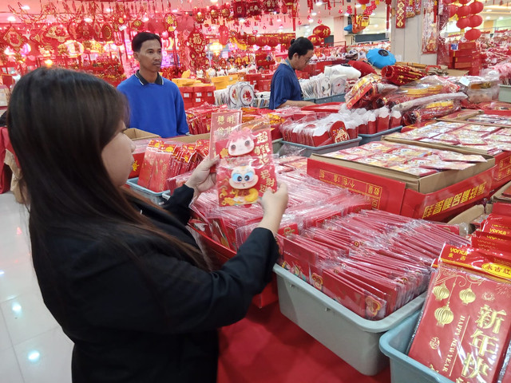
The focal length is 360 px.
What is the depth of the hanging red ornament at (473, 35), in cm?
636.7
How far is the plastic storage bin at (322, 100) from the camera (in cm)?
564.8
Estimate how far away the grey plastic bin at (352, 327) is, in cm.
90.6
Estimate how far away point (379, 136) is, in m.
2.60
